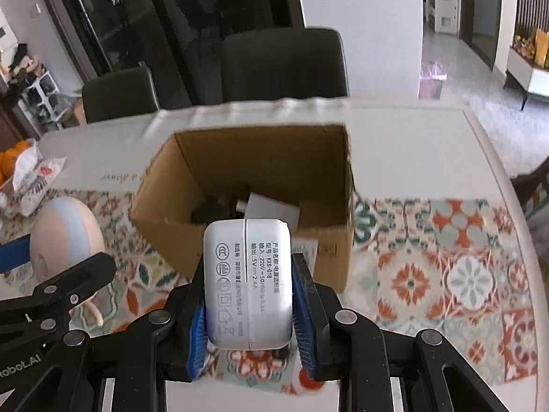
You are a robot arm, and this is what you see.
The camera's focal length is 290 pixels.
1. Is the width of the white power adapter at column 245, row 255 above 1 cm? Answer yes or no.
yes
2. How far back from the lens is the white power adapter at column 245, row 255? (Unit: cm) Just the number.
8.6
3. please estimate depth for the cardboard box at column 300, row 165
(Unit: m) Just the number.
0.377
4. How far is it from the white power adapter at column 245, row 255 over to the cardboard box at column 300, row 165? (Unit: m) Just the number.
0.303
